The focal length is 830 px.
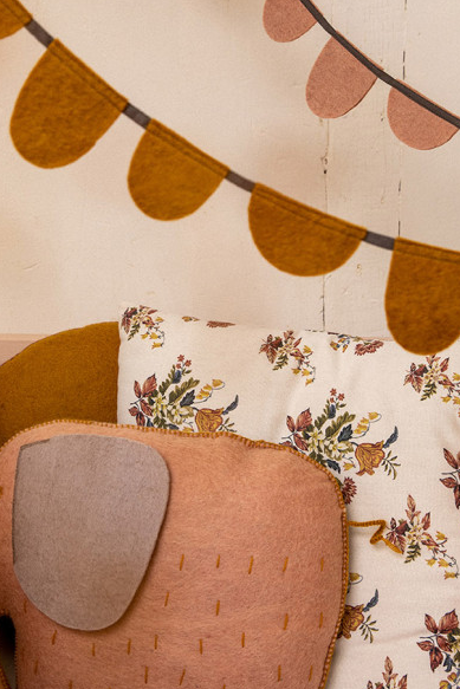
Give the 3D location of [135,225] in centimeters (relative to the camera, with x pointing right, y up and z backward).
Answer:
(-13, 16, -110)

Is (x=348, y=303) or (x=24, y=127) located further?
(x=348, y=303)

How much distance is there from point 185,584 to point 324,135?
1.98 ft

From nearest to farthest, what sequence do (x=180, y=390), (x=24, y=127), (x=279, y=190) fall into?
(x=24, y=127) → (x=180, y=390) → (x=279, y=190)

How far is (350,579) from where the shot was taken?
0.83 metres

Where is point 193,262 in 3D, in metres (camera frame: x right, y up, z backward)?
(-0.05, 0.11, -1.12)

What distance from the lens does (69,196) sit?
1084 mm

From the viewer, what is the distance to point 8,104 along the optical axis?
41.2 inches

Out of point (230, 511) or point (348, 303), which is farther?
point (348, 303)

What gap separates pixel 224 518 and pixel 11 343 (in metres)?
0.43

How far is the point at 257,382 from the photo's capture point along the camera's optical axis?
876 millimetres

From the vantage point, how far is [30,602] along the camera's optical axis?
31.1 inches

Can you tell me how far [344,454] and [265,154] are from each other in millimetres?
439

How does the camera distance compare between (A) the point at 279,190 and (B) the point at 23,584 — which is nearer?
(B) the point at 23,584

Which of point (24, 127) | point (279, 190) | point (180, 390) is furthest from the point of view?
point (279, 190)

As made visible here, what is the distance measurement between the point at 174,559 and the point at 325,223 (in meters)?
0.40

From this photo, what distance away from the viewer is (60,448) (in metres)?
0.81

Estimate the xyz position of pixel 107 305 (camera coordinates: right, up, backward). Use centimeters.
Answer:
(-17, 5, -113)

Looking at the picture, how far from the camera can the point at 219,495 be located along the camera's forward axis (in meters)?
0.78

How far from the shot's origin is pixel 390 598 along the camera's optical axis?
0.83 meters

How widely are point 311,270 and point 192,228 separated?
0.24 meters

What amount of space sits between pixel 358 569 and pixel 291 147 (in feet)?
1.78

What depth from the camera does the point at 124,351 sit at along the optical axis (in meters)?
0.92
